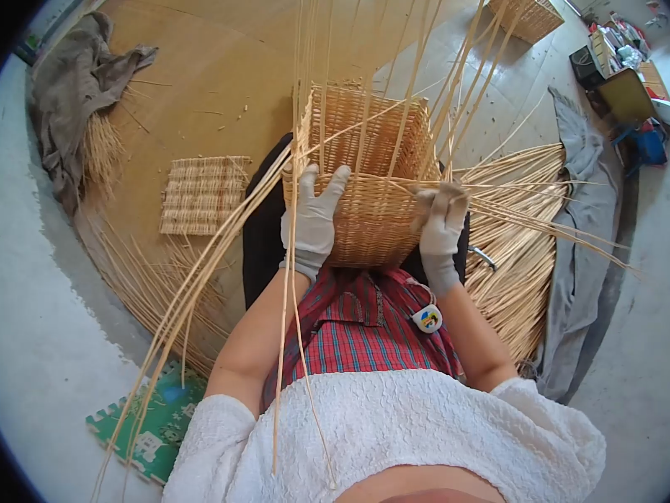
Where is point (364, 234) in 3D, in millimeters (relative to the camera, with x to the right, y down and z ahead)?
(64, -36, 553)

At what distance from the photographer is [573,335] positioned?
0.83 metres

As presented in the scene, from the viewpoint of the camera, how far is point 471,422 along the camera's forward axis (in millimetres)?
188

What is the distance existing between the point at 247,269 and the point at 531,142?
1258 mm

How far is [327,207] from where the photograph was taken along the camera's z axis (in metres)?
0.39

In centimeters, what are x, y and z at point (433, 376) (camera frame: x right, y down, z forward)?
(11.1, 14.6, 25.9)

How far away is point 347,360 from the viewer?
0.38 metres

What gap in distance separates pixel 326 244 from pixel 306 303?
137 millimetres

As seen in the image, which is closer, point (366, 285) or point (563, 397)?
point (366, 285)

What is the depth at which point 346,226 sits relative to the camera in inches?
20.98

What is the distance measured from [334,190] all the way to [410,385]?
288 mm

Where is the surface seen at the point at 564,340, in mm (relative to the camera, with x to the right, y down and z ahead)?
(1084, 434, 805)

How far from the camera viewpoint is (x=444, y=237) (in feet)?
1.20

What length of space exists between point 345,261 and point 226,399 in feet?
1.50

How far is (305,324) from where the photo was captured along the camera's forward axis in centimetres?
46.0

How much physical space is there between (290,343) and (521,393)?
0.38 meters

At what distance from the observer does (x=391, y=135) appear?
63.7 cm

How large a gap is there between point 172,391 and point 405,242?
80.6cm

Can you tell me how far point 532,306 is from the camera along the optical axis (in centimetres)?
81.5
